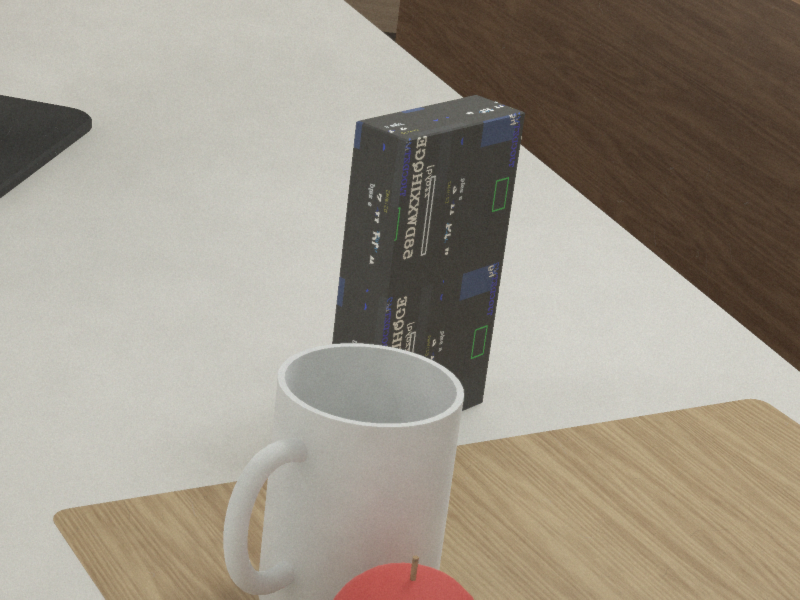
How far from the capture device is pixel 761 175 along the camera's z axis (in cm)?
153.6

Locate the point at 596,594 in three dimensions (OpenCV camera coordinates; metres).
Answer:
(0.091, 0.136, 0.825)

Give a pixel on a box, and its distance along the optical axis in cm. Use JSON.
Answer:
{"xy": [429, 233], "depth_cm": 90.3}

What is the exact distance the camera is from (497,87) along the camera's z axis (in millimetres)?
2032

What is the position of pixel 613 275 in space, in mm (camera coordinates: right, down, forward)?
(143, -16, 1197)

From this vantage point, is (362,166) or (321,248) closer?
(362,166)

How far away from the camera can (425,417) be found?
79.5cm

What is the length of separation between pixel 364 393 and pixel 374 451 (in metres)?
0.077

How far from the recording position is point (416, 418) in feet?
2.622

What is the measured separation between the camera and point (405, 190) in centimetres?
87.6

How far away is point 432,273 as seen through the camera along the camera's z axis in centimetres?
91.7

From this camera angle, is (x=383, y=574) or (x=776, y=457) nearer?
(x=383, y=574)

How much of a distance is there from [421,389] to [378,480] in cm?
7.0

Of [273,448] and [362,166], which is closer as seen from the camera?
[273,448]

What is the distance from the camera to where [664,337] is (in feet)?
3.644

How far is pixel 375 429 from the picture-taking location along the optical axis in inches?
28.54

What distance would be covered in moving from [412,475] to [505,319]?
37.8 centimetres

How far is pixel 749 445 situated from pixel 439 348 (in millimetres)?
184
